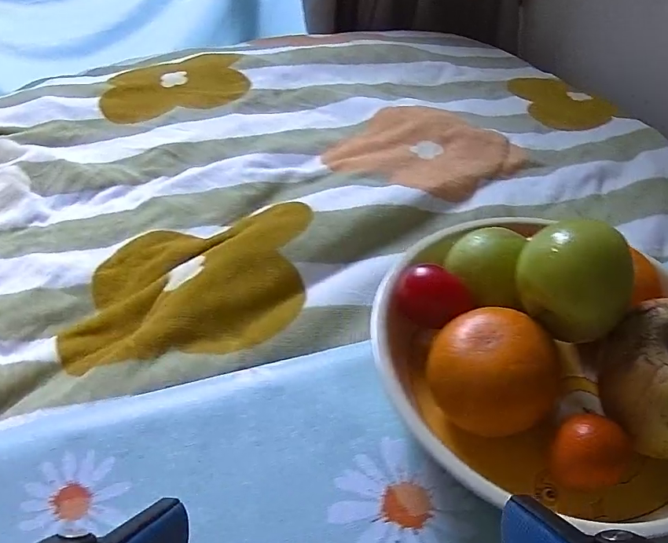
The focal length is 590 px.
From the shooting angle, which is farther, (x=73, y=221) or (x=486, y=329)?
(x=73, y=221)

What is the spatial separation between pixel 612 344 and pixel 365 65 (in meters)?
0.956

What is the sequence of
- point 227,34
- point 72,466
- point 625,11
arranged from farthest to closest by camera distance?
point 227,34
point 625,11
point 72,466

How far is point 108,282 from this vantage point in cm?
62.9

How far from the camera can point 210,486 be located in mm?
236

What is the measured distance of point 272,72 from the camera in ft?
3.347

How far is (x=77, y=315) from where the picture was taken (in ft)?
1.940

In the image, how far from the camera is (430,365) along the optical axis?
9.67 inches

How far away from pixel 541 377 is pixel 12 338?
54.2cm

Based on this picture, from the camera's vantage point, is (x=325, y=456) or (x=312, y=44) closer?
(x=325, y=456)

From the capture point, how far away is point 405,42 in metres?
1.235

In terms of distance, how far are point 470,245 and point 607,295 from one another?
0.076 m

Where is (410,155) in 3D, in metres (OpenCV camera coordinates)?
(0.108, -0.168, 0.826)

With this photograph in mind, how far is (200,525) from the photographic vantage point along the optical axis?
22.1 cm

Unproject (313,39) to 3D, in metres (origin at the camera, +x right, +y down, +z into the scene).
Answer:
(-0.044, -0.508, 1.208)

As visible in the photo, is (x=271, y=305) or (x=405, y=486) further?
(x=271, y=305)

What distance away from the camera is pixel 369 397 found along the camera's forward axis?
27.5 centimetres

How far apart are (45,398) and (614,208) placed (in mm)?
724

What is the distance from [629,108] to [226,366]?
3.573 ft

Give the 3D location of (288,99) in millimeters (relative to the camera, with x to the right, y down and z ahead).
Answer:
(-75, -291, 956)

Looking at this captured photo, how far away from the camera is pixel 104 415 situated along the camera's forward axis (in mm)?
263

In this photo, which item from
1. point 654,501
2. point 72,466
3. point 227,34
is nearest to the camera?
point 654,501

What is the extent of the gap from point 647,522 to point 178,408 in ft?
0.703
